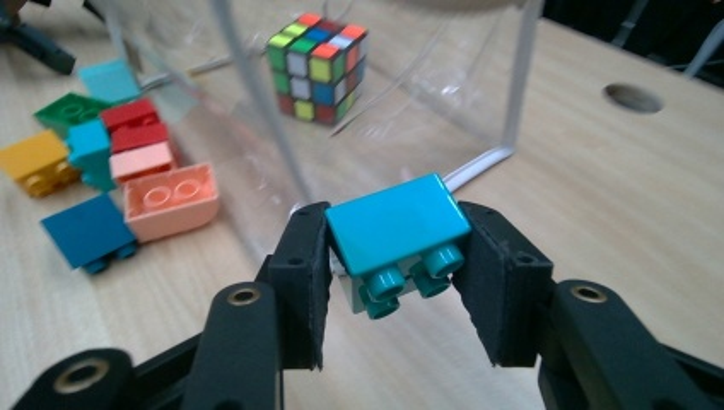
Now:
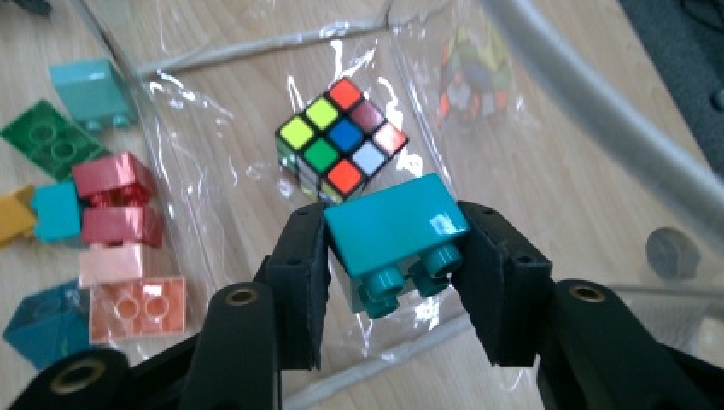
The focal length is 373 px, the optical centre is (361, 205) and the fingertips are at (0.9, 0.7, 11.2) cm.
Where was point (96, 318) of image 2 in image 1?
[132, 202]
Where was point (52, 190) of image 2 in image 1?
[83, 127]
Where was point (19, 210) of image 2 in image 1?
[55, 142]
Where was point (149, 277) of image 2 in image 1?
[176, 167]
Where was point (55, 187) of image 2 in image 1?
[86, 124]
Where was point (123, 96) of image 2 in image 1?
[136, 82]
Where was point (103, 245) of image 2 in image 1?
[131, 149]
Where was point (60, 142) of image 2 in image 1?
[87, 112]
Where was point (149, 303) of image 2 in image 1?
[179, 187]
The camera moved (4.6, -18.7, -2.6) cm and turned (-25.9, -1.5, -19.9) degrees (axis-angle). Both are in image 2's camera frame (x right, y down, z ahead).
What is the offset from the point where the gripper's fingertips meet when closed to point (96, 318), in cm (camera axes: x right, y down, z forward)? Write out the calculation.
Same point in image 1: (132, 202)
Lens distortion: small
Without the rotation = (132, 202) rotated by (25.9, 1.5, 19.9) degrees = (157, -69)
Disparity in y = -69 - 318 = -387 px
Pixels from centre = -69 - 205 = -274 px
Depth = (focal length * move down - pixels from centre * move ahead) / disparity = (373 * (-18.7) - (-274) * (-2.6)) / (-387) = (-6975.1 - 712.4) / (-387) = -7687.5 / (-387) = 19.9 cm
Right of the camera: about -14.3 cm
Down from the camera: about 6.1 cm
From the fingertips = (right, down, depth) - fingertips = (-14.3, 6.1, 19.9) - (0.9, 0.7, 11.2) = (-15.2, 5.4, 8.7) cm
Is that point where the fingertips would close? no
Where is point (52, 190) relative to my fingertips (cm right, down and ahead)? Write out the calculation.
Same point in image 1: (83, 127)
Lens distortion: small
Without the rotation = (83, 127) rotated by (25.9, 1.5, 19.9) degrees = (103, -205)
Disparity in y = -205 - 190 = -395 px
Pixels from centre = -205 - 205 = -410 px
Depth = (focal length * move down - pixels from centre * move ahead) / disparity = (373 * (-18.7) - (-410) * (-2.6)) / (-395) = (-6975.1 - 1066) / (-395) = -8041.1 / (-395) = 20.4 cm
Right of the camera: about -17.1 cm
Down from the camera: about -0.8 cm
From the fingertips = (right, down, depth) - fingertips = (-17.1, -0.8, 20.4) - (0.9, 0.7, 11.2) = (-18.0, -1.5, 9.2) cm
Is that point where the fingertips would close? no
